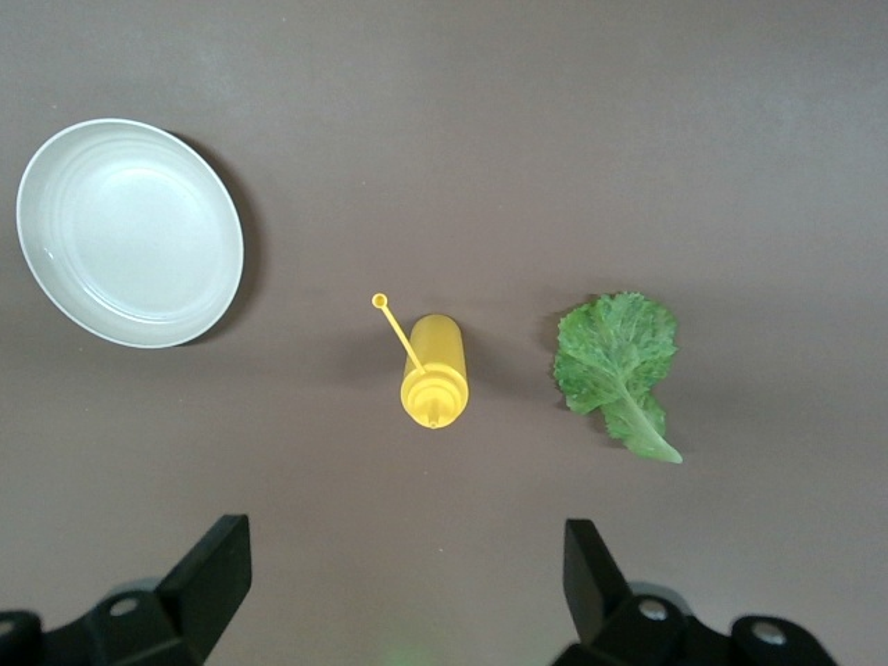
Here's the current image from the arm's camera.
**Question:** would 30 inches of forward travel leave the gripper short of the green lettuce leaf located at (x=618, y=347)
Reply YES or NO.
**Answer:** NO

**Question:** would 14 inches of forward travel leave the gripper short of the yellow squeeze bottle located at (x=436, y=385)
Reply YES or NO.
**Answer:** NO

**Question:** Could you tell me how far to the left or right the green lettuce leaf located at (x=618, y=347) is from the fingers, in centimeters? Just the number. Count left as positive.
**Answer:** -16.9

